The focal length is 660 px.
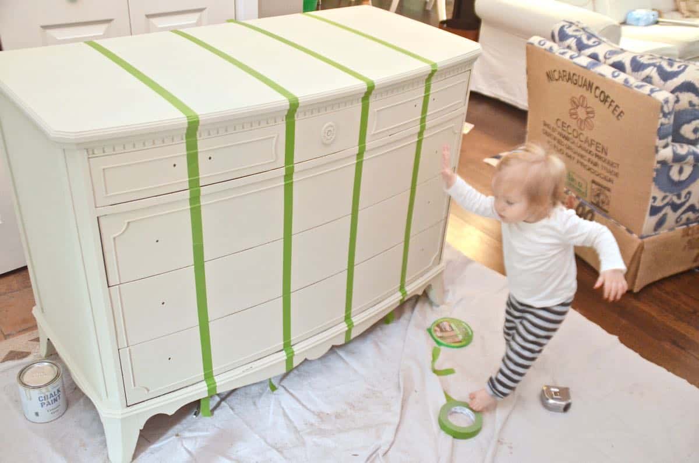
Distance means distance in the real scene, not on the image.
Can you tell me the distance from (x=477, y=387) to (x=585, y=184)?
992mm

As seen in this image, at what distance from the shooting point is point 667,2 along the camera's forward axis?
4191 mm

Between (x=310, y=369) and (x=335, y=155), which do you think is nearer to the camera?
(x=335, y=155)

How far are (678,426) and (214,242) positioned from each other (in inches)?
54.3

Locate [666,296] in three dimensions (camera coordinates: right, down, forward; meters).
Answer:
(1.15, 0.24, 2.38)

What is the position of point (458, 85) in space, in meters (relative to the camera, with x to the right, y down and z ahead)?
(0.31, -0.41, 1.86)

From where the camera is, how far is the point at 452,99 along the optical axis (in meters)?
1.86

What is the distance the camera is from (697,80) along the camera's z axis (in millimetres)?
2104

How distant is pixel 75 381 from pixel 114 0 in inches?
44.8

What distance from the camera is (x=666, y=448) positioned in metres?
1.77

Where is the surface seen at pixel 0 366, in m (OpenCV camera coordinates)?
(-0.98, 0.38, 1.85)

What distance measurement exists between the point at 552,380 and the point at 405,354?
1.48ft

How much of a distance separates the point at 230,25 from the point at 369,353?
1.04 m

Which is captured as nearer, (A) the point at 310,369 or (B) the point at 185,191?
(B) the point at 185,191

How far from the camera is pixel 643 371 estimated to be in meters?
2.02

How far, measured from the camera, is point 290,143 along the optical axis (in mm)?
1479

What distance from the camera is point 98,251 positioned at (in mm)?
1311

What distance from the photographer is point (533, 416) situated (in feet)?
6.07

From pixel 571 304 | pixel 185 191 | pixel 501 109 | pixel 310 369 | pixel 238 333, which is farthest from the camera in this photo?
pixel 501 109

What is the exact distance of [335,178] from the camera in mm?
1633

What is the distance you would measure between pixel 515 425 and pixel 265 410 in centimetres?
69

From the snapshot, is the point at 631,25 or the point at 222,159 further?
the point at 631,25

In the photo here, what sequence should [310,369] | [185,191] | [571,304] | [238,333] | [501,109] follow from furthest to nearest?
[501,109]
[571,304]
[310,369]
[238,333]
[185,191]
